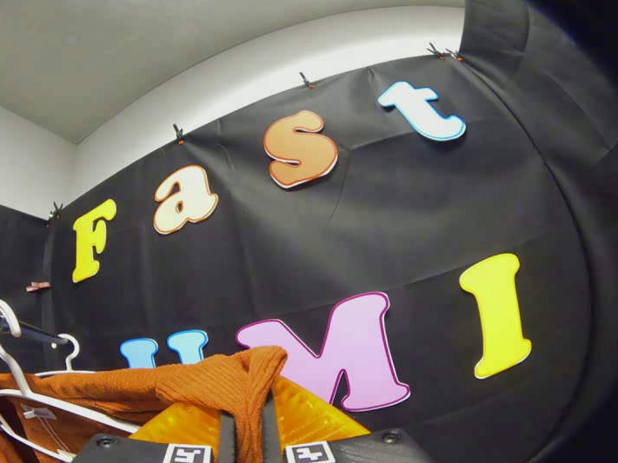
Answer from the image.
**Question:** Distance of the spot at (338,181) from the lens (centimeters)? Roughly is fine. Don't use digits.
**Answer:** Sixty-six centimetres.

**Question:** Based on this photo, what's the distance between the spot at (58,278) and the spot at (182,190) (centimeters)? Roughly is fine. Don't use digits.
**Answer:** Sixty-eight centimetres.

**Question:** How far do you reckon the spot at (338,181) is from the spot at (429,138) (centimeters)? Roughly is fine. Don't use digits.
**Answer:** Twenty-nine centimetres.

